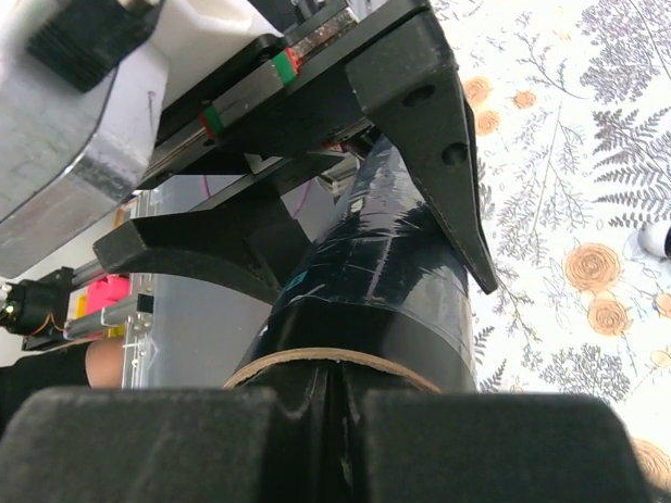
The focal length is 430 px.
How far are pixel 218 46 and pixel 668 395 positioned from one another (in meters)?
0.35

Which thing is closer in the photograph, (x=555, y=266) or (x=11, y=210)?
(x=11, y=210)

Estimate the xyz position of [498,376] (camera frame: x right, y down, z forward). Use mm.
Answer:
(138, 106, 358)

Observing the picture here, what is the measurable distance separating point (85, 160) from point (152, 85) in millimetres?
24

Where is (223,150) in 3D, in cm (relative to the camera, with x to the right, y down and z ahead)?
(-3.1, -2.8, 12.0)

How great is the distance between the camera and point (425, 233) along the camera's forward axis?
0.502 ft

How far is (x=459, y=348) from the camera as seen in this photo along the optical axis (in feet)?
0.35

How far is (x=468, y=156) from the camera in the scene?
0.13 metres

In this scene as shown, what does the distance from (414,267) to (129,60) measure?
0.09m

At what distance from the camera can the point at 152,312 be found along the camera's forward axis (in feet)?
2.30

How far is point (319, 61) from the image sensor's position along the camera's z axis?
0.10m

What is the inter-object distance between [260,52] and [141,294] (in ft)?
2.22

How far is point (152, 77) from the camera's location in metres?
0.08

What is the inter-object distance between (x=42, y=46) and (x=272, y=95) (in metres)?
0.06

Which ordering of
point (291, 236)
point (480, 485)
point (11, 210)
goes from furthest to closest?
point (291, 236), point (11, 210), point (480, 485)

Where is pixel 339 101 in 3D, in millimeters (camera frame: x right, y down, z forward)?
(1, -41, 116)

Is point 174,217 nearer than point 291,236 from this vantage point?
Yes

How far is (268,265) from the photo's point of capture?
0.549ft

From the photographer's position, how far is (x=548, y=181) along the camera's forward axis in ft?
1.23

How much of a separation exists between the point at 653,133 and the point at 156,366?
0.68 m

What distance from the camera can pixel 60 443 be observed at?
0.03 meters

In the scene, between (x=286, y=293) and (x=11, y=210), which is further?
(x=286, y=293)

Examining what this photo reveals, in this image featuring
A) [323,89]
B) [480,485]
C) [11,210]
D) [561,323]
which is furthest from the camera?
[561,323]
